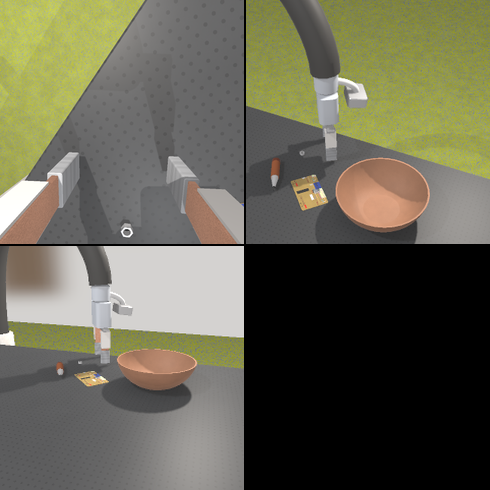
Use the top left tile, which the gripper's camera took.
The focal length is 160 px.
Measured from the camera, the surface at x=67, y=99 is 38.0 in away.
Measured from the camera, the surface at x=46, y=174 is 5.6 in away.
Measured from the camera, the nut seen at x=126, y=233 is 5.7 in away.
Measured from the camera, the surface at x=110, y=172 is 5.5 in away.
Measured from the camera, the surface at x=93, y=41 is 35.8 in away.
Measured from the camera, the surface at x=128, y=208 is 5.7 in away.
